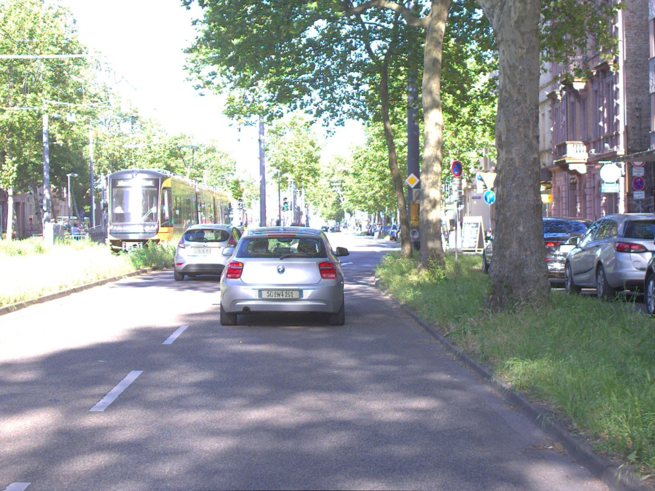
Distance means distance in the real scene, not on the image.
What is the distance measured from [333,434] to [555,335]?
194 inches

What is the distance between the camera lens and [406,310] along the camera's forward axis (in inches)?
940

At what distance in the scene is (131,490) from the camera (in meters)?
8.05

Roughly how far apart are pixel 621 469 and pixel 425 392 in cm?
450

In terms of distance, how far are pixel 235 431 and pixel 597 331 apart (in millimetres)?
5626

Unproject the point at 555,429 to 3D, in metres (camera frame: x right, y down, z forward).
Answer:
(1.56, 1.25, 9.63)

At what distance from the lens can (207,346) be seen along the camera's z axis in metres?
17.2

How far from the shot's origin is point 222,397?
1218cm

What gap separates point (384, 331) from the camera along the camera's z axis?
19.4 meters

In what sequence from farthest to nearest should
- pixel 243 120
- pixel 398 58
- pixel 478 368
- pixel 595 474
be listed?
pixel 243 120, pixel 398 58, pixel 478 368, pixel 595 474

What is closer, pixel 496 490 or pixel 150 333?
pixel 496 490

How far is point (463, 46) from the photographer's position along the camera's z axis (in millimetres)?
38202

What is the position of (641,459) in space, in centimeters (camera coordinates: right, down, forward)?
(187, 127, 839)

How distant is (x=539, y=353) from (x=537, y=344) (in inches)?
11.6

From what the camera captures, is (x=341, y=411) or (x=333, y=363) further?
(x=333, y=363)

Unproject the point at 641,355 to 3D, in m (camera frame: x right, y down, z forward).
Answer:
(2.54, 0.89, 11.41)

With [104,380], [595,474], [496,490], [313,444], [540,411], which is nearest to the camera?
[496,490]

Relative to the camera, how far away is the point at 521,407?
38.4 ft

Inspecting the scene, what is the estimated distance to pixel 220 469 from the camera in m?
8.73

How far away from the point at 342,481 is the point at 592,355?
5.09m

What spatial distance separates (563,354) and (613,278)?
35.0ft

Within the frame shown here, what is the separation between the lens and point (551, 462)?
9142 millimetres

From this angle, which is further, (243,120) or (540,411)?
(243,120)
